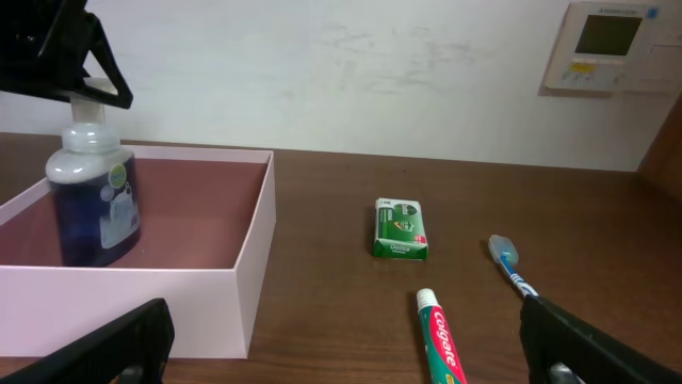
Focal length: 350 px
Say someone nudges the toothpaste tube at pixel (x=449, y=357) straight toward the middle of the picture. Would it slide right or left? -> Left
If you pull the toothpaste tube toward the centre of the photo, on which side of it are you, right or left? -> Left
